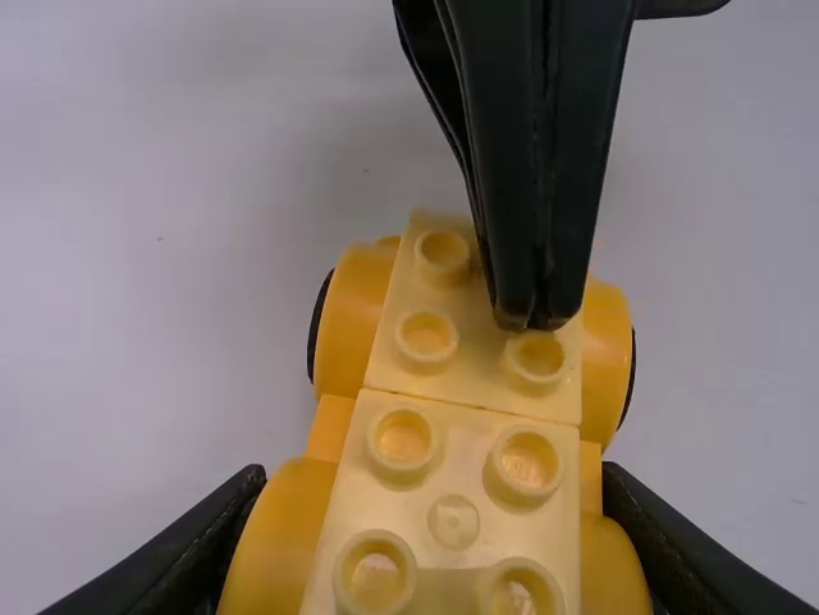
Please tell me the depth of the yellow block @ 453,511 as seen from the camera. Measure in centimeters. I'd estimate 6.3 centimeters.
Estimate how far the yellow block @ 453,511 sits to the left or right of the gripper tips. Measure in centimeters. Maybe 0.4 centimeters to the right.
